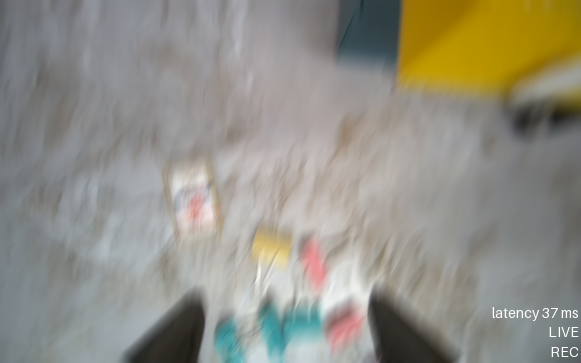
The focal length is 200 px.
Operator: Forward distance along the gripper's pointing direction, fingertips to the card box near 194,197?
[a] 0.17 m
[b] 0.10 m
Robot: [a]
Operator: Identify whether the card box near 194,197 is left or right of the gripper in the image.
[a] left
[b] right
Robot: [a]
